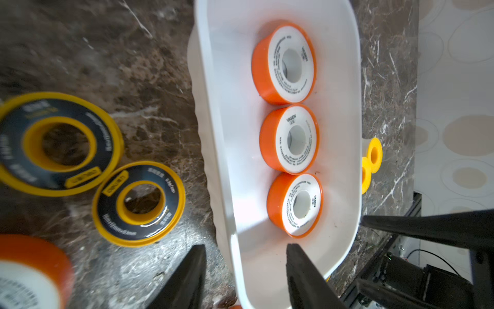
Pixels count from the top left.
Input: Which way, leftward or rightward in the camera's view, must the white-and-orange spool at [283, 57] be slid to knock into the yellow dark-centred spool at [96, 126]? Return JSON.
Output: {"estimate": "leftward"}
Input: If a reach ended at the yellow dark-centred spool at [96, 126] instead of the white-and-orange spool at [283, 57], which way must the arm go to fix it, right or left? Return JSON.
Output: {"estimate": "right"}
Input: Viewed upside down, would the yellow dark-centred spool at [96, 126] look higher in the photo than the white-and-orange spool at [283, 57]? Return JSON.
Output: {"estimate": "yes"}
Input: Suppose a cable pulls the white-and-orange spool at [283, 57] and the yellow dark-centred spool at [96, 126] toward the lens at the same speed. Does the white-and-orange spool at [283, 57] arrive first? Return JSON.
Output: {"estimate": "no"}
